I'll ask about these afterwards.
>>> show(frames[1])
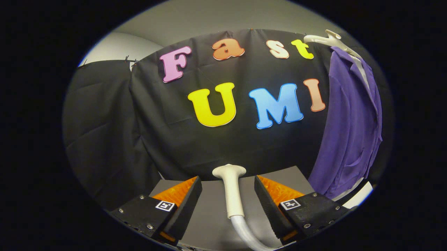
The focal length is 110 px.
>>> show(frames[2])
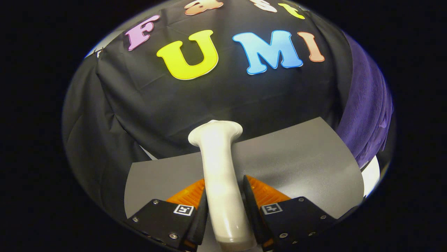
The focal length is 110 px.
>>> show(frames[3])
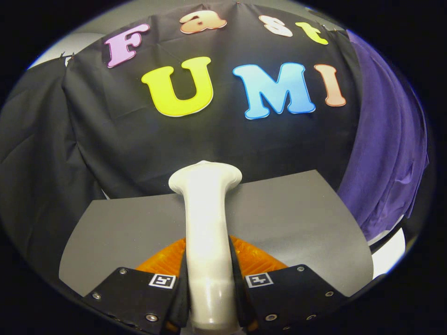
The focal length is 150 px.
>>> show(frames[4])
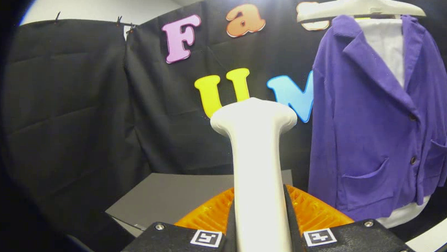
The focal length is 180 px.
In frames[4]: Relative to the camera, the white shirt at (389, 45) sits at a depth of 22.3 cm.
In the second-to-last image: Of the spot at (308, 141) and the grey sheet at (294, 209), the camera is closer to the grey sheet at (294, 209).
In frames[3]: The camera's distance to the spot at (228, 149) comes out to 66.9 cm.
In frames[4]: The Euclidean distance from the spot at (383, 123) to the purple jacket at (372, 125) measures 2.6 cm.
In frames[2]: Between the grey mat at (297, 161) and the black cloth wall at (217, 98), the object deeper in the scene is the black cloth wall.
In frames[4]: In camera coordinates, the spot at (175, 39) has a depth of 94.8 cm.
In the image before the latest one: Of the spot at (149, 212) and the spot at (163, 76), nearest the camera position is the spot at (149, 212).
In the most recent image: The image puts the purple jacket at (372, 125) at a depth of 27.3 cm.
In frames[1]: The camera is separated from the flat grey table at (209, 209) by 21.6 cm.
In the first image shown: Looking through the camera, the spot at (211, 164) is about 76.6 cm away.
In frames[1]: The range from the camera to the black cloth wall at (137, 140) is 62.6 cm.
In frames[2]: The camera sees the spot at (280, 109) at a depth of 62.7 cm.
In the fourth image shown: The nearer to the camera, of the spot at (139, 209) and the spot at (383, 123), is the spot at (383, 123).
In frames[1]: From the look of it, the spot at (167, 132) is 69.5 cm from the camera.
